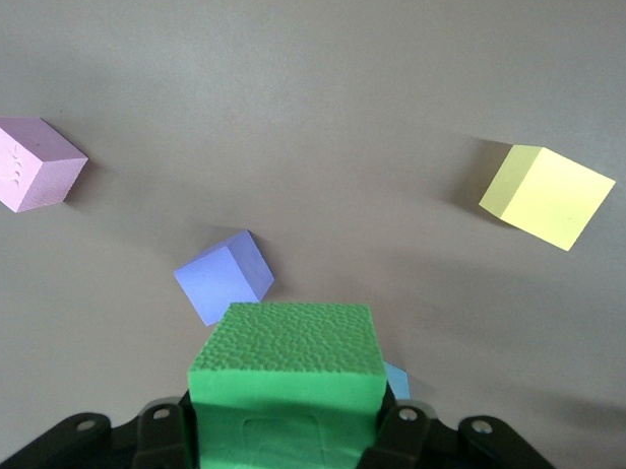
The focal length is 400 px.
How far is point (607, 426) from me, looking through this camera? Use mm. Digits only.
400

distance camera point (17, 422)
Use mm. Digits only.
511

Estimate depth: point (83, 19). Use mm. Digits only.
372

Tell me the distance between point (50, 371) and point (607, 426). Use mm. Digits only.
638

How much farther than point (20, 26) is point (50, 371) from the camera? Use mm. Digits only.
101

What's the range from the camera to point (537, 126)? Use mm. Digits only.
340

Distance from camera to point (303, 202): does it exceed 200 millimeters?
yes

